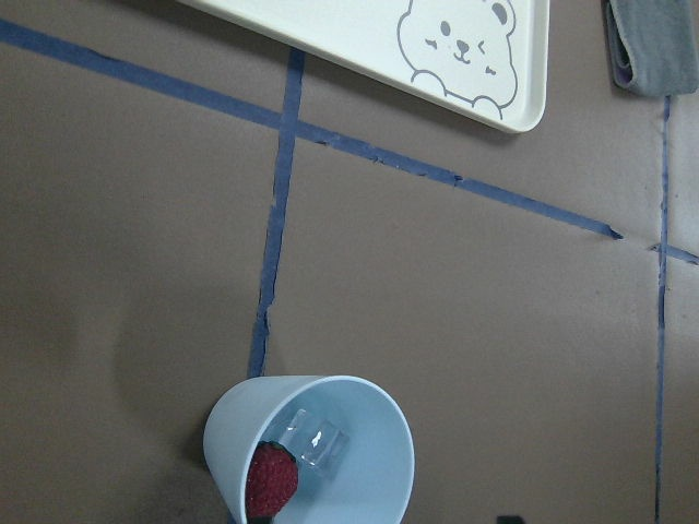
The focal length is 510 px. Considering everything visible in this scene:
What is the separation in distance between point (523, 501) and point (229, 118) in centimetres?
32.3

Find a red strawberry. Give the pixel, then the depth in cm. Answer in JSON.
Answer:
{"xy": [270, 480], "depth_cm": 22.6}

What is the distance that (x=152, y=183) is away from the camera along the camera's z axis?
24.3 cm

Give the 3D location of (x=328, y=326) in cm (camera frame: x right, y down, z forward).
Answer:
(-1.2, 3.5, 28.8)

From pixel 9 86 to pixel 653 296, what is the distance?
19.85 inches

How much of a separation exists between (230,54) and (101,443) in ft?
0.660

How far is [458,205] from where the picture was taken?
346 mm

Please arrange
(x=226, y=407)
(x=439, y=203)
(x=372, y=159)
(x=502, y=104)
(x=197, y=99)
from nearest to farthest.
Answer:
(x=226, y=407)
(x=197, y=99)
(x=372, y=159)
(x=439, y=203)
(x=502, y=104)

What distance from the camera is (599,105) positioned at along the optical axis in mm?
440

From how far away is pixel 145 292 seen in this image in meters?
0.239

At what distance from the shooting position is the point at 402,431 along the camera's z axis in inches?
8.44

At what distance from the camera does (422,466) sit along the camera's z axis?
1.041 ft

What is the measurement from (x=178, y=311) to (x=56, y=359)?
0.055 m

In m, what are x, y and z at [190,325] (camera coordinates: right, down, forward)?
(-0.078, 0.030, 0.249)

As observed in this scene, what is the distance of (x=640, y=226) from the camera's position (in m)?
0.462

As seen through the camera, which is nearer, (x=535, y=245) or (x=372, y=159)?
(x=372, y=159)

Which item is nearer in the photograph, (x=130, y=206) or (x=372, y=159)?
(x=130, y=206)

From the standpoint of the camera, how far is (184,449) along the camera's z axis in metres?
0.244
